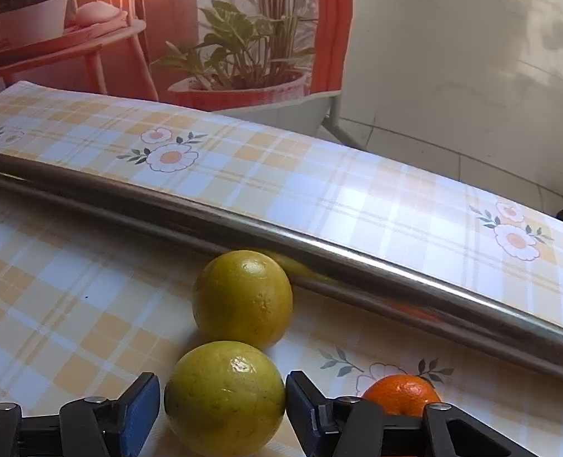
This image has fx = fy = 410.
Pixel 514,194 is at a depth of one hundred sixteen centimetres.
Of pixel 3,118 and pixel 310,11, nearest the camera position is pixel 3,118.
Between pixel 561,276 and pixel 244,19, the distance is eighty-two centimetres.
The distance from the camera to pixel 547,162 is one hundred fifteen centimetres.
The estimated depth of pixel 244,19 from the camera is eighty-four centimetres.
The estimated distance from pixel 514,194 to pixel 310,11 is eighty-one centimetres.
